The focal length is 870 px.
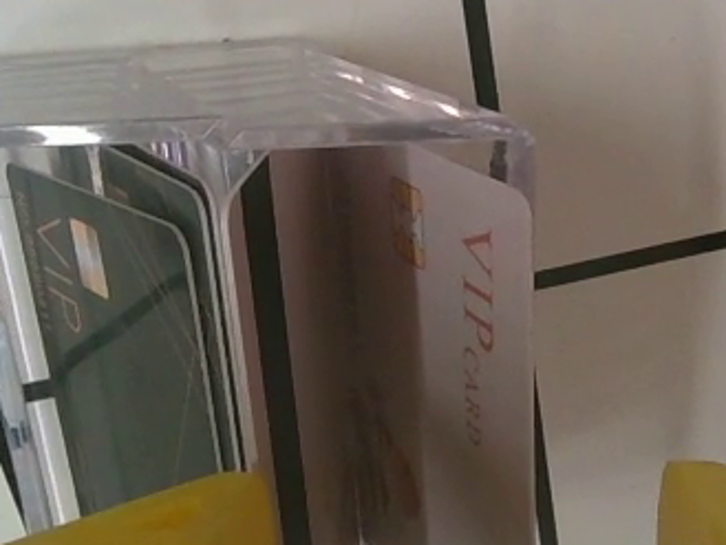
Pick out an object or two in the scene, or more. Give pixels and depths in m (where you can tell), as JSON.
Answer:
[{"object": "clear plastic box", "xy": [226, 95]}, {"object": "pale credit card", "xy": [429, 360], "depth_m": 0.119}]

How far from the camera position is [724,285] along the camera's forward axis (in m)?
0.173

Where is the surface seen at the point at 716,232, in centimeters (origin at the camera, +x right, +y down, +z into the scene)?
(7.1, -0.8, 16.9)

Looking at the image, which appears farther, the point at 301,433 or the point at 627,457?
the point at 627,457

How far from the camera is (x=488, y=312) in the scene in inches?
4.01

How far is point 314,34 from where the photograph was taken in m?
0.147

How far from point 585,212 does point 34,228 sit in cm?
9.7

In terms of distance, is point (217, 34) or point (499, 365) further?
point (217, 34)

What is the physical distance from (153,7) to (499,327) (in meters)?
0.083

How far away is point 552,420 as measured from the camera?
0.182m

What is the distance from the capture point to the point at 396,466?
13.9 centimetres

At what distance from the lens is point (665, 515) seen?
0.089 meters

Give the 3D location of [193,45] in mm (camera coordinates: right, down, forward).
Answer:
(-28, -38, 146)

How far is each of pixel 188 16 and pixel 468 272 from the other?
7.3 cm

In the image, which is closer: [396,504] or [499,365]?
[499,365]

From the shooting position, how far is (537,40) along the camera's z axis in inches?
5.94

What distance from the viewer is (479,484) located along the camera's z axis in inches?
4.56
